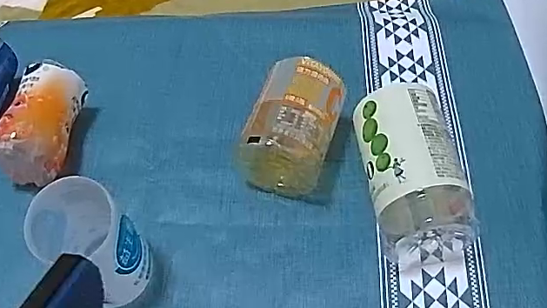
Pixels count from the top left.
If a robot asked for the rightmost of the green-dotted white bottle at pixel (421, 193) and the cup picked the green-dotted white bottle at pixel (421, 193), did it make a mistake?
no

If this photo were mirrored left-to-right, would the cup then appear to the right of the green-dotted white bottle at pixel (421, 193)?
yes

